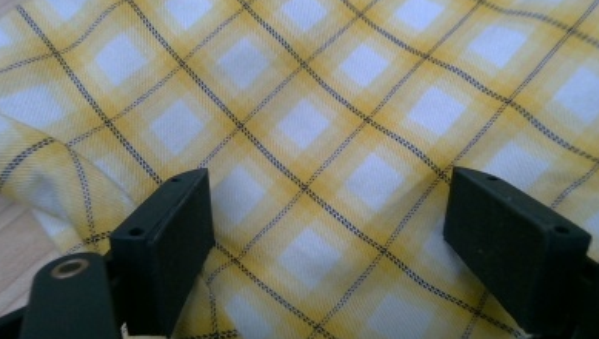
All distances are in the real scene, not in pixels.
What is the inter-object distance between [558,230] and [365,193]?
0.04m

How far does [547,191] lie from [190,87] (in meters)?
0.12

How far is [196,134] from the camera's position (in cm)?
12.0

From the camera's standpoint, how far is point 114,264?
0.207 ft

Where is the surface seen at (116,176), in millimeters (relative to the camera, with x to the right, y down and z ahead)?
(-57, 2, 103)

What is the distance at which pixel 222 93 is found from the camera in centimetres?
12.4

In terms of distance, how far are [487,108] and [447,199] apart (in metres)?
0.05

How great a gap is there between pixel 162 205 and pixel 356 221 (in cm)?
5.2

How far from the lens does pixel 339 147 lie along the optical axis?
0.12 metres

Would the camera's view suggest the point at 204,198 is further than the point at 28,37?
No

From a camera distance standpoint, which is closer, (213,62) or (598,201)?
(598,201)

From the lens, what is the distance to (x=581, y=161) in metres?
0.11

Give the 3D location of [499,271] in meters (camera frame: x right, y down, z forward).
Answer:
(0.045, 0.023, 0.075)

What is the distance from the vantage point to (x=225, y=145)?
120 millimetres

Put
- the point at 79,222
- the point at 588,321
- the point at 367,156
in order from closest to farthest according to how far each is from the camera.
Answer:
1. the point at 588,321
2. the point at 79,222
3. the point at 367,156

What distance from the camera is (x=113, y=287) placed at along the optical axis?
60 mm

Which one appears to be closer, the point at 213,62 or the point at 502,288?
the point at 502,288

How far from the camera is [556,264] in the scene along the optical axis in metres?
0.06

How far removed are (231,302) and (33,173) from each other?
71 mm

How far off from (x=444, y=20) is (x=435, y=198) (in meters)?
0.08

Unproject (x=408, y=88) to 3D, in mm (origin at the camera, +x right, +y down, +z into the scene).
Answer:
(42, -31, 128)

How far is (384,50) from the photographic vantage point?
13.4 centimetres

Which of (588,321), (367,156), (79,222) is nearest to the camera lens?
(588,321)
